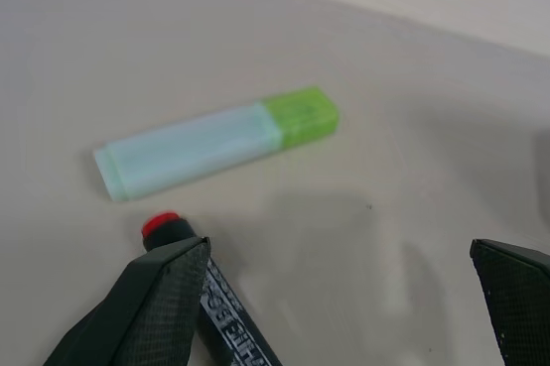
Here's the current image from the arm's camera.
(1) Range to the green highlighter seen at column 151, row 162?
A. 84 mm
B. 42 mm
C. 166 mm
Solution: C
